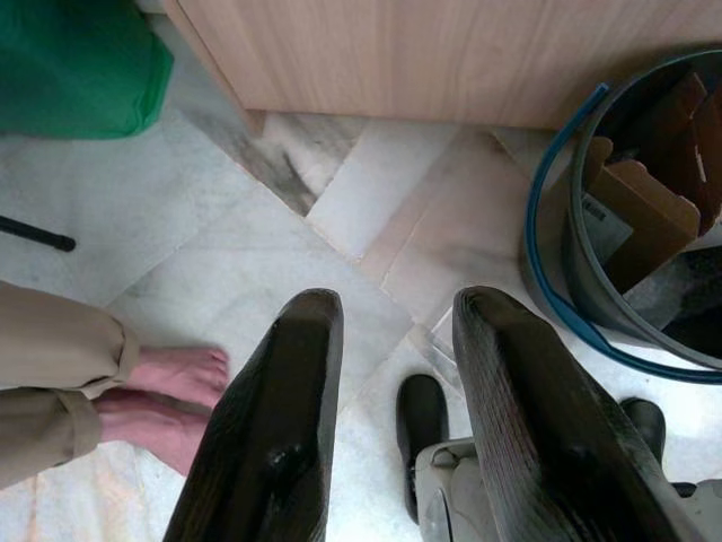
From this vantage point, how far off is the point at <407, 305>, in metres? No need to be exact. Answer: roughly 0.67 metres
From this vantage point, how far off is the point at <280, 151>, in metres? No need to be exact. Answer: roughly 0.72 metres
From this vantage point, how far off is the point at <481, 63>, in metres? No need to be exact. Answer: roughly 0.47 metres
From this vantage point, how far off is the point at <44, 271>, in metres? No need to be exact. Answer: roughly 0.72 metres
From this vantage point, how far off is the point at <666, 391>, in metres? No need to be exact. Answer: roughly 0.62 metres
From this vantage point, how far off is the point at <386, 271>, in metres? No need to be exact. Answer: roughly 0.68 metres
